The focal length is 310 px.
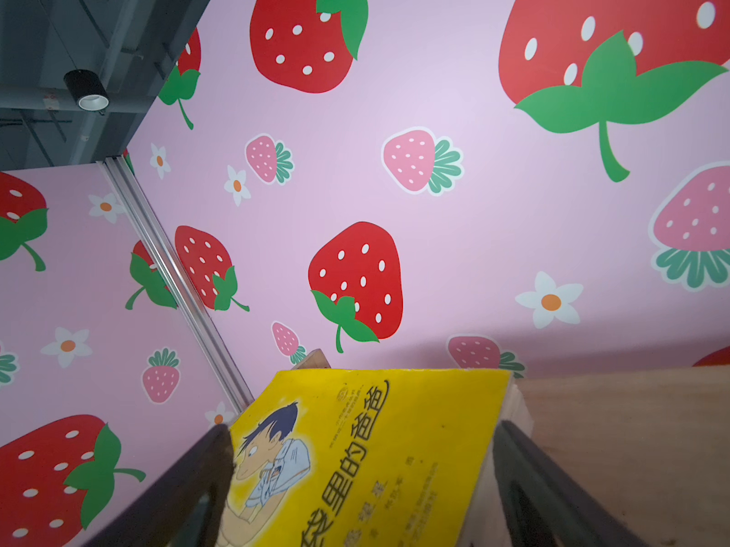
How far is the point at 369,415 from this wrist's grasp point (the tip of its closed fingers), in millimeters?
56

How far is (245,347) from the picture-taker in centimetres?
67.0

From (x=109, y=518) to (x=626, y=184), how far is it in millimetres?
820

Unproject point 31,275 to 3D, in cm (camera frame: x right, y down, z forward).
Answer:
(-56.3, 0.3, 51.5)

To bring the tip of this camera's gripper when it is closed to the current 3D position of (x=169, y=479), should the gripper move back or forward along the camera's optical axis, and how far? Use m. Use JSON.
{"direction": "back", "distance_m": 0.024}

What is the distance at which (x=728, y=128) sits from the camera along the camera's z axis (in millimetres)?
232

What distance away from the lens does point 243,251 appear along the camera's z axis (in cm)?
57.1

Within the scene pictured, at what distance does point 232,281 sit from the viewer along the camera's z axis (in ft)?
2.02

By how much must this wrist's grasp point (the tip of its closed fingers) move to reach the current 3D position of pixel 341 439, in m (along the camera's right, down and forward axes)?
(-0.010, 0.025, 0.051)

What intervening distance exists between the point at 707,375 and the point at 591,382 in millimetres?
47

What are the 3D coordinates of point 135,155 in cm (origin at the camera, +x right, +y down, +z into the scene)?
(-47.9, -23.1, 63.5)

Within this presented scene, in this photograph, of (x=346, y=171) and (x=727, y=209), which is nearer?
(x=727, y=209)

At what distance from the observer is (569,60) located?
0.866ft

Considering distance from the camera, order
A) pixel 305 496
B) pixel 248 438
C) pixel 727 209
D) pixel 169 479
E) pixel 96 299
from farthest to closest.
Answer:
pixel 96 299, pixel 727 209, pixel 248 438, pixel 305 496, pixel 169 479

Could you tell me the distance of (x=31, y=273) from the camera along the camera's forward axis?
51.6cm

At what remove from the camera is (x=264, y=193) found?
0.50m

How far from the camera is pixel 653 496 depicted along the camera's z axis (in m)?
0.12

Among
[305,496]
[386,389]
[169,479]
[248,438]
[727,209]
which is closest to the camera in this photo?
[169,479]

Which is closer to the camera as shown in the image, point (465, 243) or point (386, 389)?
point (386, 389)

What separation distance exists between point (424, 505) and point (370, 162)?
13.93 inches

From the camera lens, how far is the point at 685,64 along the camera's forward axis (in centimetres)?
23.2

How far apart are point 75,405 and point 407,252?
1.947 feet

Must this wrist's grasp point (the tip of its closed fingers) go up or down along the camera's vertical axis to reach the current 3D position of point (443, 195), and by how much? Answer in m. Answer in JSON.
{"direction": "up", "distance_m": 0.134}

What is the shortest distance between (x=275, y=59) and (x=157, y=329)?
0.54m

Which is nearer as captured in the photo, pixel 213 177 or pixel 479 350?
pixel 479 350

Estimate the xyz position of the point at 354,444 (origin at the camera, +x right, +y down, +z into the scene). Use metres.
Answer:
(-0.005, 0.072, 0.139)

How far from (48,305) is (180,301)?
0.20 m
